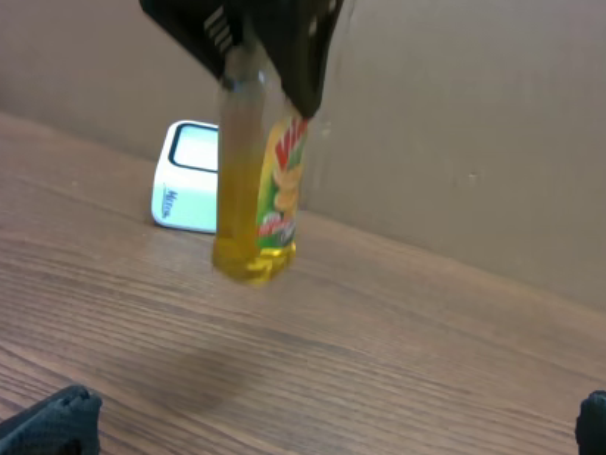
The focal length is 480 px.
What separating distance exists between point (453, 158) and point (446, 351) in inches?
9.92

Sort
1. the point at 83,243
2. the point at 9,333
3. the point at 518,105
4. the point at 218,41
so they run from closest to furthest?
the point at 218,41 → the point at 9,333 → the point at 83,243 → the point at 518,105

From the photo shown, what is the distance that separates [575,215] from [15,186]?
645mm

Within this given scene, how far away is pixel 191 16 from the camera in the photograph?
22.0 cm

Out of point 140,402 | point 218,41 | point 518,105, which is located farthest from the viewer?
point 518,105

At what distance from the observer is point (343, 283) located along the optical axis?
1.659ft

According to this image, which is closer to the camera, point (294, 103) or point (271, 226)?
point (294, 103)

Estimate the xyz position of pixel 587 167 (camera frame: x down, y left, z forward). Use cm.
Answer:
(-7.1, -33.4, 52.9)

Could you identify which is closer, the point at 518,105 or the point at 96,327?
the point at 96,327

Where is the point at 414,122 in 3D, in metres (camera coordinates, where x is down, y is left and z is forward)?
(-0.127, -0.137, 0.575)

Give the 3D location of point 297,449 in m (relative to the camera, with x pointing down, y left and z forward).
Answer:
(0.143, 0.003, 0.305)

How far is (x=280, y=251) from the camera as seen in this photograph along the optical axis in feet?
0.946

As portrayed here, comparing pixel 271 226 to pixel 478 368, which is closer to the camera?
pixel 271 226

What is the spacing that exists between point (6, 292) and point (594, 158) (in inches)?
23.50

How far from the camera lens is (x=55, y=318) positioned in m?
0.374

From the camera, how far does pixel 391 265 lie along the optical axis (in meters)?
0.564

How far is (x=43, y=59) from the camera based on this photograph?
0.718 m

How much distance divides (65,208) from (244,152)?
1.154 ft

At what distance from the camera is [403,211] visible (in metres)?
0.618

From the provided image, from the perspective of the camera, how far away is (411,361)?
0.407m

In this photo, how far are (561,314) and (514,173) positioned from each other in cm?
18.0

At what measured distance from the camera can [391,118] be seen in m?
0.582

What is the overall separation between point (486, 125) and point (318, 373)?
1.176 feet
